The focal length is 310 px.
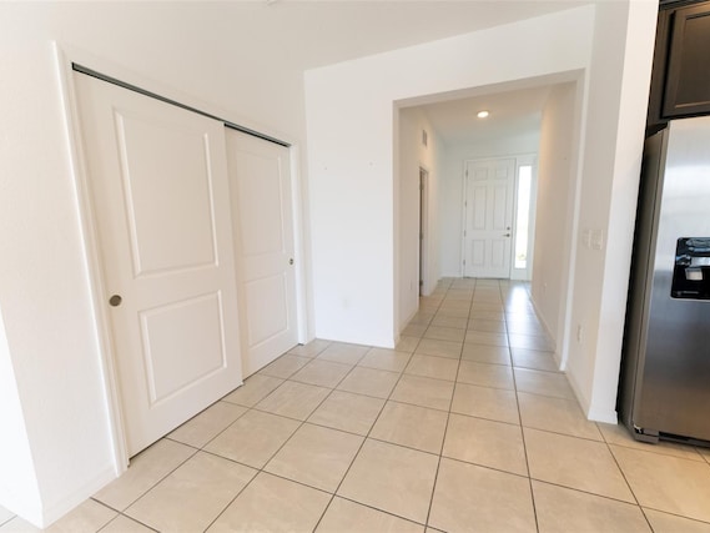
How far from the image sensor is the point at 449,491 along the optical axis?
143cm

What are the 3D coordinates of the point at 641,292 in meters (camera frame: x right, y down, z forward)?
(1.52, 0.14, 1.64)

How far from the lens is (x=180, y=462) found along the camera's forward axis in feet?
5.46

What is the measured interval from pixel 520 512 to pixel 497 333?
2232 millimetres

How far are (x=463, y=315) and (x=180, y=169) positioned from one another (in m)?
3.49

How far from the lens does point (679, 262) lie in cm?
150

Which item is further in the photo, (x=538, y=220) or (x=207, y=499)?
(x=538, y=220)

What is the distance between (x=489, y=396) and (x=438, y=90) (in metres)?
2.38

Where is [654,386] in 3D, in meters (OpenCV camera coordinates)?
(1.57, 0.62, 1.62)

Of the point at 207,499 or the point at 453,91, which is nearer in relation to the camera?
the point at 207,499

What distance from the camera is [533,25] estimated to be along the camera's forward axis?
219cm

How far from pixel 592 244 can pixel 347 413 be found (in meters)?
1.94

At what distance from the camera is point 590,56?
6.98 feet

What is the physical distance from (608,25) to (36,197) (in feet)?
10.1

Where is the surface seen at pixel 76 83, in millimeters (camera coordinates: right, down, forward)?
(-1236, -817, 1397)

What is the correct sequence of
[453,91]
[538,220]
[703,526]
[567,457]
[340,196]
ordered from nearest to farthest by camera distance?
[703,526], [567,457], [453,91], [340,196], [538,220]

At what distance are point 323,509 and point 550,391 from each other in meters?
1.78

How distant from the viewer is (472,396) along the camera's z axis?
2.20m

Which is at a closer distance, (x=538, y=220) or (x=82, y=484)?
(x=82, y=484)

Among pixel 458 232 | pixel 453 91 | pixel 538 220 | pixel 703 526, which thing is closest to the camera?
pixel 703 526

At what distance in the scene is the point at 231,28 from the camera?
6.86 ft

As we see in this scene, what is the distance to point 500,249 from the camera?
6160 mm

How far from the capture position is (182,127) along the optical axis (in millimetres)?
1871
